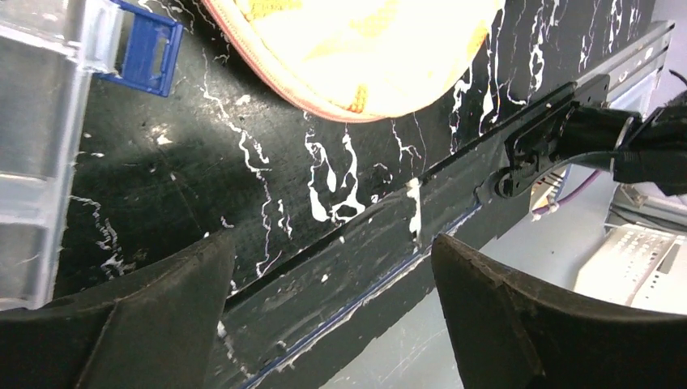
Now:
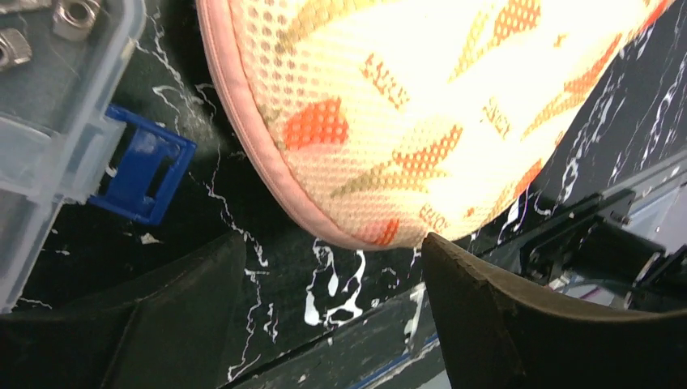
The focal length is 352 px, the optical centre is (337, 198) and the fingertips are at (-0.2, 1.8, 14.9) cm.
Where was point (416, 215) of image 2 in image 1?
[381, 78]
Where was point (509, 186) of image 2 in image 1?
[460, 48]
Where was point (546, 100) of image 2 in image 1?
out of view
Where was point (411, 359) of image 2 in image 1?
[422, 256]
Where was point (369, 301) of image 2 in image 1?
[369, 197]
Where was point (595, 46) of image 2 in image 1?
out of view
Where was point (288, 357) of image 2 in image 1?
[307, 257]
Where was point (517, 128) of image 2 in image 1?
out of view
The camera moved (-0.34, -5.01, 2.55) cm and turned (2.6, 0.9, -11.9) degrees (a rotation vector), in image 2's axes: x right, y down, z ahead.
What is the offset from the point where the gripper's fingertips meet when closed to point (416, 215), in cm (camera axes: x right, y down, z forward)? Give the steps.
Match in image 1: (381, 78)
Lens distortion: small
Without the rotation = (381, 78) rotated by (-2.6, -0.9, 11.9) degrees = (397, 107)
Parallax in y = 107 - 215 = -108 px
Pixels from centre = 107 - 198 = -91 px
Depth = (focal length · move down - pixels from centre · move ahead) / parallax = (352 · (-5.01) - (-91) · 2.55) / (-108) = (-1763.52 - (-232.05)) / (-108) = -1531.47 / (-108) = 14.2 cm
Right of the camera = (x - centre x) · depth / focal length = (416 - 337) · 14.2 / 352 = 3.2 cm
Down from the camera = (y - centre y) · depth / focal length = (215 - 198) · 14.2 / 352 = 0.7 cm
Offset = (right, down, depth) - fingertips = (3.2, 0.7, 14.2) - (-0.2, 1.8, 14.9) = (3.4, -1.1, -0.7) cm
Between the fingers? maybe
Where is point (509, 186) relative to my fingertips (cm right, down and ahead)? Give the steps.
Match in image 1: (460, 48)
Lens distortion: small
Without the rotation = (460, 48) rotated by (-2.6, -0.9, 11.9) degrees = (478, 94)
Parallax in y = 94 - 186 = -92 px
Pixels from centre = 94 - 198 = -104 px
Depth = (focal length · move down - pixels from centre · move ahead) / parallax = (352 · (-5.01) - (-104) · 2.55) / (-92) = (-1763.52 - (-265.2)) / (-92) = -1498.32 / (-92) = 16.3 cm
Right of the camera = (x - centre x) · depth / focal length = (509 - 337) · 16.3 / 352 = 8.0 cm
Down from the camera = (y - centre y) · depth / focal length = (186 - 198) · 16.3 / 352 = -0.6 cm
Offset = (right, down, depth) - fingertips = (8.0, -0.6, 16.3) - (-0.2, 1.8, 14.9) = (8.2, -2.4, 1.4) cm
Between the fingers? no
